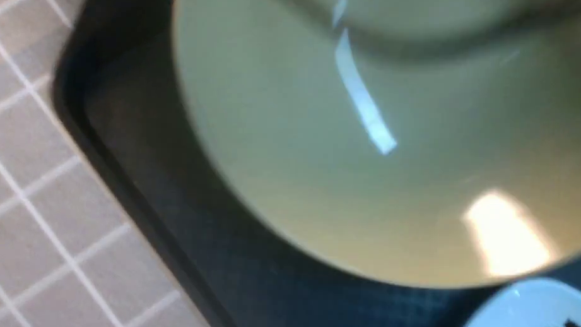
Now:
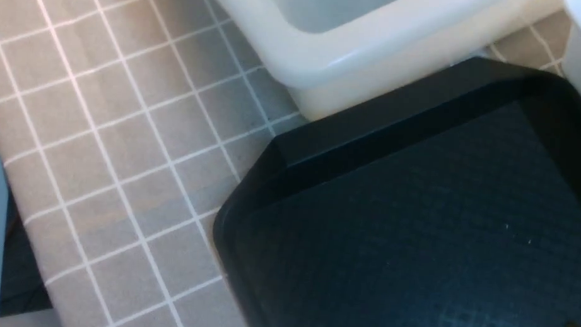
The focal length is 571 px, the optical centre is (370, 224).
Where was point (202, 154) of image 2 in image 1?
[20, 2]
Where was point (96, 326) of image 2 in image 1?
out of view
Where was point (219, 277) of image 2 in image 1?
[77, 158]
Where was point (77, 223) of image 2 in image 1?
out of view
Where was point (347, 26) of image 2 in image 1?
out of view
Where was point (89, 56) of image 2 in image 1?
out of view
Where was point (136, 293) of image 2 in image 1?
out of view
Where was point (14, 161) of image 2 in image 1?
out of view
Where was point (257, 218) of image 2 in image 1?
[108, 75]
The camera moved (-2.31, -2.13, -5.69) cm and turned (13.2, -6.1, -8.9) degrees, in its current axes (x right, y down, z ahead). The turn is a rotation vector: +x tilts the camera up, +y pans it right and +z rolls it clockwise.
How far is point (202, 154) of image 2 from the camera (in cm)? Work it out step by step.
Same point in image 1: (20, 2)
Lens distortion: small
Without the rotation = (20, 2) rotated by (-13.2, 6.1, 8.9) degrees = (142, 110)
Parallax in x = 142 - 202 = -60 px
Pixels from centre = 142 - 370 = -228 px
Depth = (focal length · move right - pixels from centre · move ahead) / parallax = (571 · (-2.31) - (-228) · (-5.69)) / (-60) = (-1319.01 - 1297.32) / (-60) = -2616.33 / (-60) = 43.6 cm
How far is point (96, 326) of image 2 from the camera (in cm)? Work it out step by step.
Same point in image 1: out of view, so can't triangulate
Depth ≈ 39.1 cm
